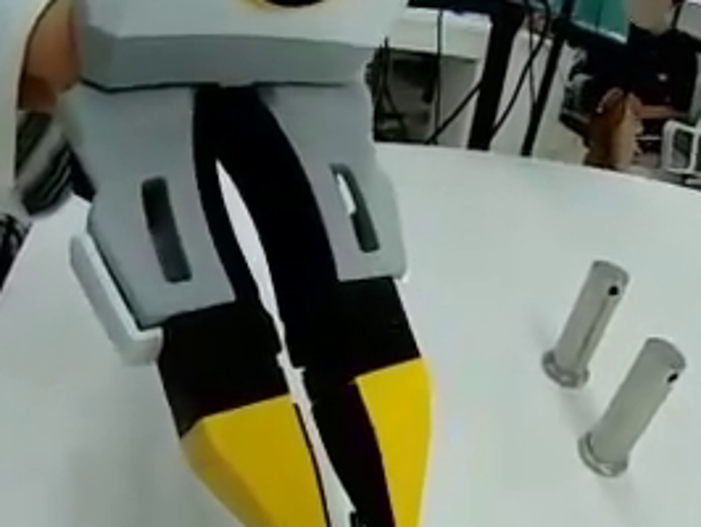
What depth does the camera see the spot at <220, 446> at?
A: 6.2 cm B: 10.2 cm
B
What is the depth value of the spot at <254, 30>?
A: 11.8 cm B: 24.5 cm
A
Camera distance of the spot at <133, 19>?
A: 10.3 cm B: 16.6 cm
A
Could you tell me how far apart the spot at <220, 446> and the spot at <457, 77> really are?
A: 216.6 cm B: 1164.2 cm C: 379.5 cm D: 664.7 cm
A
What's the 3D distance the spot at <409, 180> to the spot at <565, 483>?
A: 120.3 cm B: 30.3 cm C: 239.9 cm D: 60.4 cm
B
